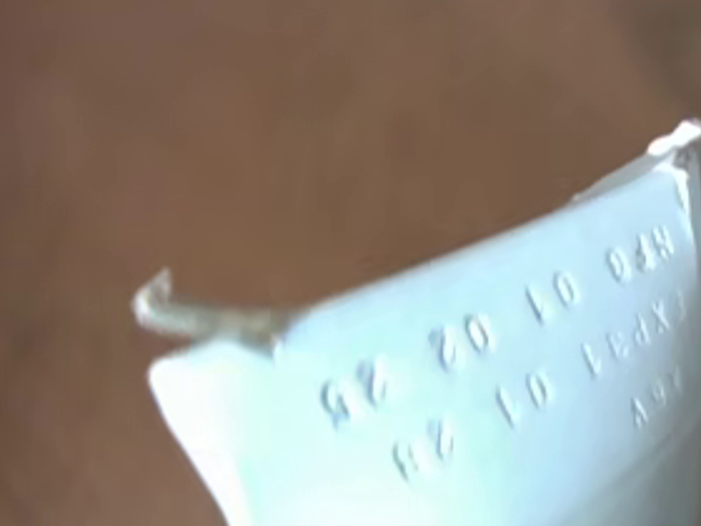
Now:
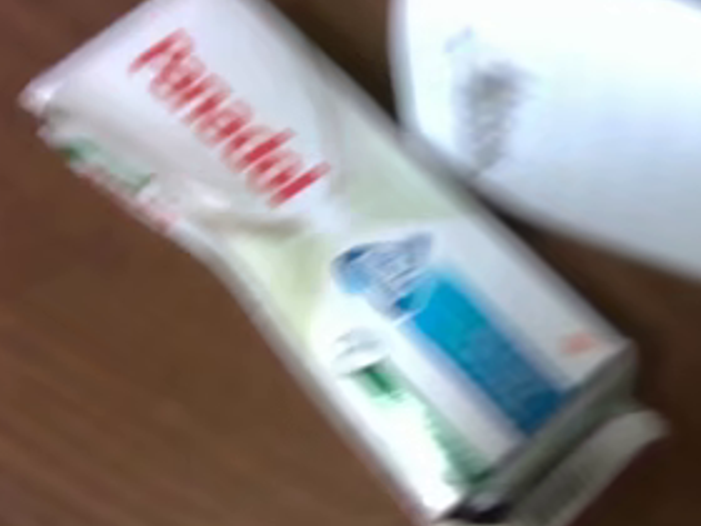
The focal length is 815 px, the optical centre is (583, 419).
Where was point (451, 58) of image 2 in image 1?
out of view
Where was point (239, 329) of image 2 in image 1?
hidden
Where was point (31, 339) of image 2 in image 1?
hidden
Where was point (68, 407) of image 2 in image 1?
hidden
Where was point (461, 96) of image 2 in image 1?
out of view
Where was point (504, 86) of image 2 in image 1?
out of view
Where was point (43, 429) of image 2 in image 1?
hidden
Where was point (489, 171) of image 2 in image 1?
out of view
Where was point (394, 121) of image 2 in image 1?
out of view
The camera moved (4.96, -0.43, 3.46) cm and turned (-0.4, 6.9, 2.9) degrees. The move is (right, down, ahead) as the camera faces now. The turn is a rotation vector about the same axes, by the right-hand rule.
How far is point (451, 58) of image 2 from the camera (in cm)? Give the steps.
Same point in image 1: out of view, so can't triangulate
Estimated depth ≈ 15.2 cm
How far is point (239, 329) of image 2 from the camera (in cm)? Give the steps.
Same point in image 1: hidden, so can't triangulate
Estimated depth ≈ 18.7 cm
